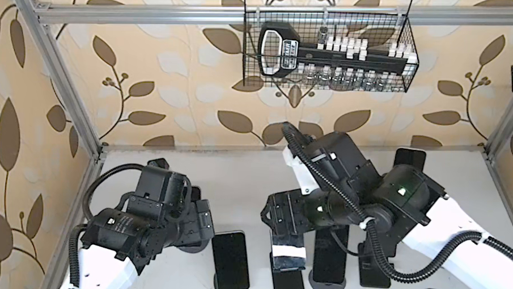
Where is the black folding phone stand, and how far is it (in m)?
(371, 275), 0.958 m
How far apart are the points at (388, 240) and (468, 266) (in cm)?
9.0
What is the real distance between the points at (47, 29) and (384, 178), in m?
0.883
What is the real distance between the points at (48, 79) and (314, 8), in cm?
68.2
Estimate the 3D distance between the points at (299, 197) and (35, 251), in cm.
70.6
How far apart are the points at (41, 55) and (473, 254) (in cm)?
102.3
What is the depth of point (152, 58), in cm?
104.0
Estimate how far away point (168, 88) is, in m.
1.104
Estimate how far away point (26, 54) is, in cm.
95.1
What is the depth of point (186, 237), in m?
0.690
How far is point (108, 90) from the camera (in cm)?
111.8
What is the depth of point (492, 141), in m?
1.225
